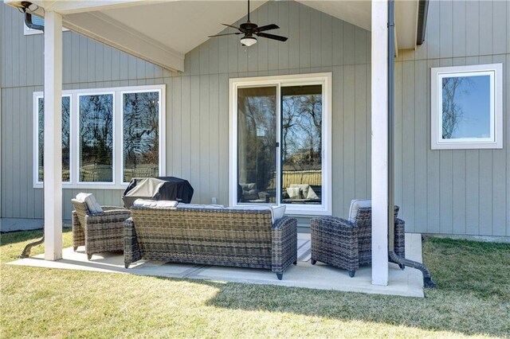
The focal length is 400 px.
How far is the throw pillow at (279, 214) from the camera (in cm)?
411.3
